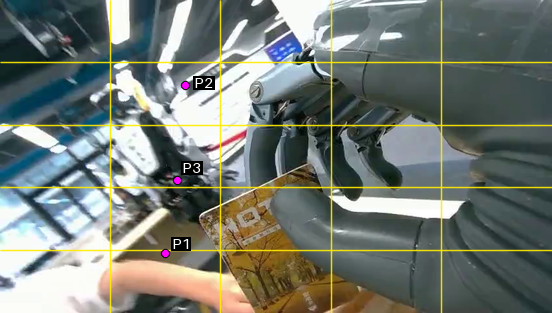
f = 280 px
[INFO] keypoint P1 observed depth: 2.74 m
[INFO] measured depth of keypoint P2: 7.75 m
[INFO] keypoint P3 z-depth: 2.02 m
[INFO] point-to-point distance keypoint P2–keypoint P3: 6.34 m
